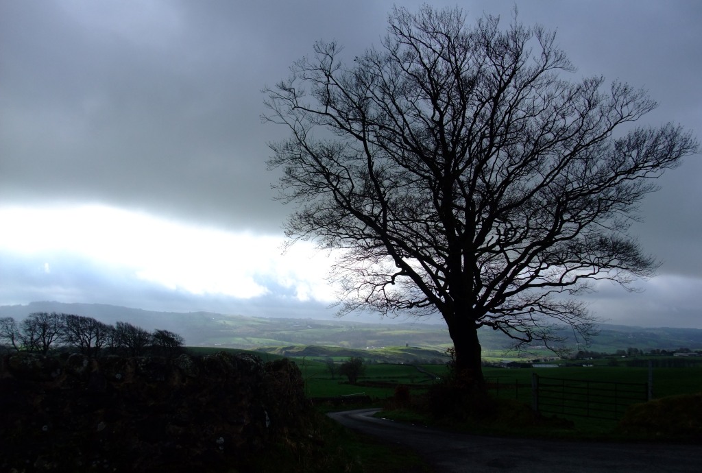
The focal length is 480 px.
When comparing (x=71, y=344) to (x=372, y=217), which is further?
(x=71, y=344)

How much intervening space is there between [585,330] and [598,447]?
764cm

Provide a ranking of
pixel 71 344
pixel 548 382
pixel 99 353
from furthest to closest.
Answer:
1. pixel 548 382
2. pixel 71 344
3. pixel 99 353

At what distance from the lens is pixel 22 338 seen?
2570 cm

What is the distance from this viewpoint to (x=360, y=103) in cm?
1969

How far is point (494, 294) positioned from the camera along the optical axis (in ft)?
71.3

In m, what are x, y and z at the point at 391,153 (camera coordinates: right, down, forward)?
(1.68, -3.45, 20.09)

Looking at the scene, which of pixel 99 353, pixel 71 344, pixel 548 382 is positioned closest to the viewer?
pixel 99 353

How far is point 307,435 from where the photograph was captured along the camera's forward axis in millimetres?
9109

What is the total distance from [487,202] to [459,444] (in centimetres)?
957

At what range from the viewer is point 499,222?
65.2 feet

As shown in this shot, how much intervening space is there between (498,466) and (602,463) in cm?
222

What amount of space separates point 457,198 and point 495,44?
248 inches

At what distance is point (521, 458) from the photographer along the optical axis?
1125 cm

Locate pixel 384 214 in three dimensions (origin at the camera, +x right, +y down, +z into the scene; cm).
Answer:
(139, -91, 1969)

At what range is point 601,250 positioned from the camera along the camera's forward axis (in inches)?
750

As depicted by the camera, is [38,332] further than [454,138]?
Yes

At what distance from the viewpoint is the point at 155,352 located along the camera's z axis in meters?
19.1

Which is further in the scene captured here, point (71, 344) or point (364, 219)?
point (71, 344)

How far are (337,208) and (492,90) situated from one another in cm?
782

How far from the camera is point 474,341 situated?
20750 millimetres

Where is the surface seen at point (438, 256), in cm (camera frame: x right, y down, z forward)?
(378, 85, 2081)

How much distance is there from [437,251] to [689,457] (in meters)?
11.3
